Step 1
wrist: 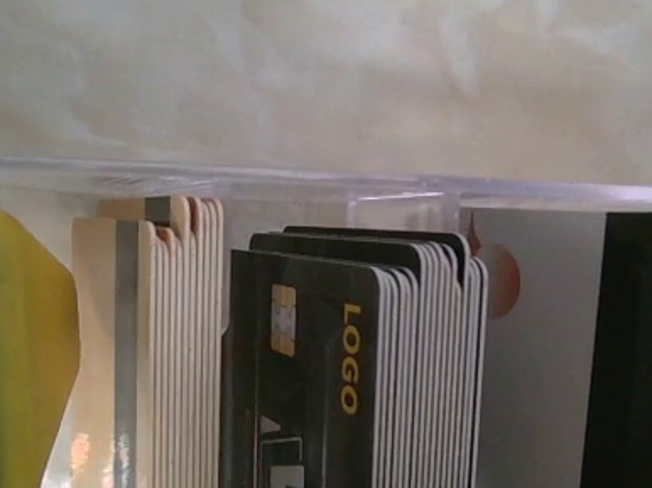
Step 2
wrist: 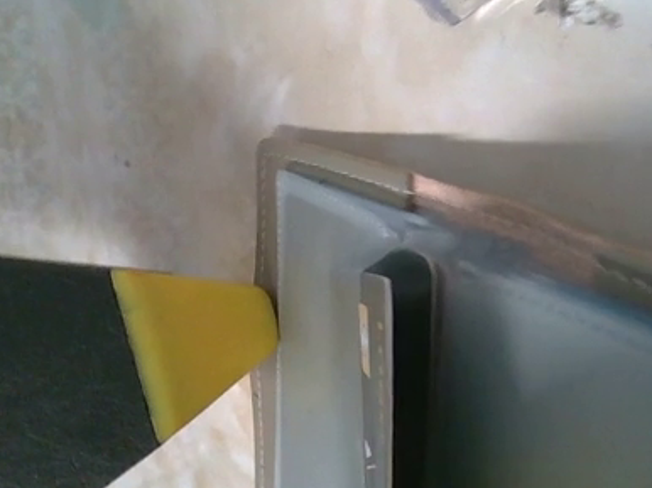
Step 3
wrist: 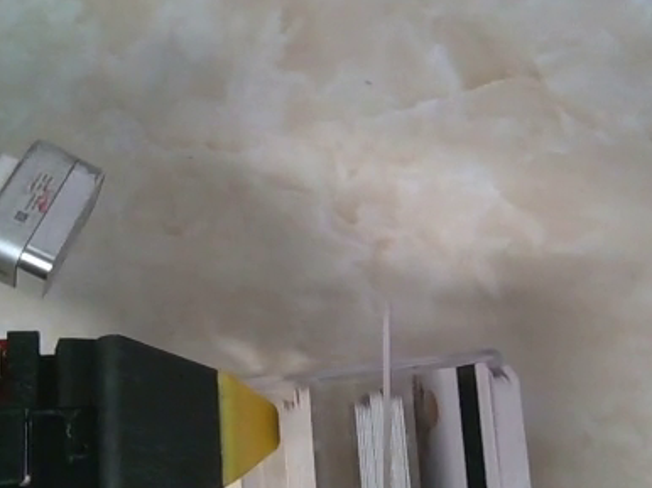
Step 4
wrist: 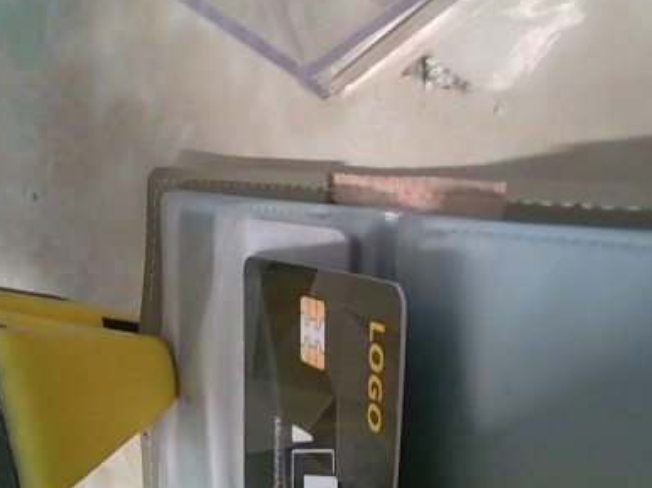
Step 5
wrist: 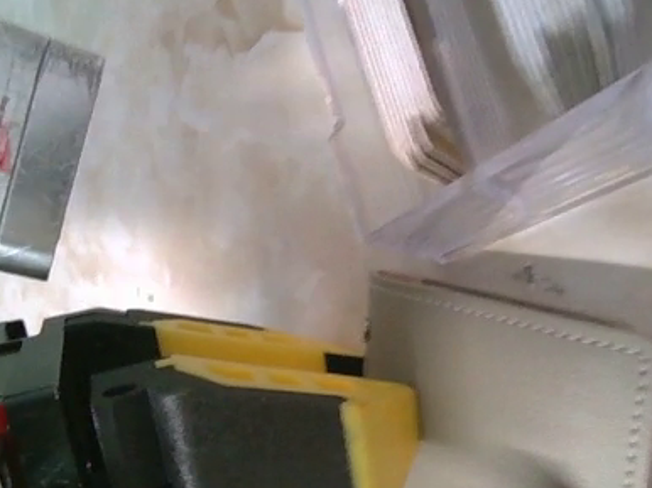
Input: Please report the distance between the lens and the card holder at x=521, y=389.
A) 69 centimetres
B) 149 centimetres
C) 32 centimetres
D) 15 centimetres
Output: D
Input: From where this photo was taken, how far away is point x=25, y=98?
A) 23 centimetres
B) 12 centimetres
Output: B
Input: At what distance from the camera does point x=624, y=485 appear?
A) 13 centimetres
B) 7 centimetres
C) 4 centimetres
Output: A
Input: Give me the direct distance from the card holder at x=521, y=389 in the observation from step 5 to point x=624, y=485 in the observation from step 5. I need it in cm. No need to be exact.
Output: 3 centimetres.
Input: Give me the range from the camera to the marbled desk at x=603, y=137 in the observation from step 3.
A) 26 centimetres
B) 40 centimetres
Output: A
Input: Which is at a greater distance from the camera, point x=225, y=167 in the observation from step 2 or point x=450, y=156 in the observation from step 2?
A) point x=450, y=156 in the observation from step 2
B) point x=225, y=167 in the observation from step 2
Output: B
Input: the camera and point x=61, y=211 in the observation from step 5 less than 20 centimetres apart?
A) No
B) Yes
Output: B
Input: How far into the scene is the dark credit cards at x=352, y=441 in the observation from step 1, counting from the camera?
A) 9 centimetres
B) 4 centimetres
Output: A
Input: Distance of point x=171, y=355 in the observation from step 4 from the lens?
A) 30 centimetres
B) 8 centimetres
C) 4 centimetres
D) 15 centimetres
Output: D
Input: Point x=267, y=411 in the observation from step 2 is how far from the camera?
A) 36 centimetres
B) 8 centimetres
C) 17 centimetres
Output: C
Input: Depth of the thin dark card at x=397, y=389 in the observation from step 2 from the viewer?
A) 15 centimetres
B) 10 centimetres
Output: B
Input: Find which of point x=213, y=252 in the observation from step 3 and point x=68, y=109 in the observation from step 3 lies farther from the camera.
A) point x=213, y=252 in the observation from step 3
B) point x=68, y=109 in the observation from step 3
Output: B
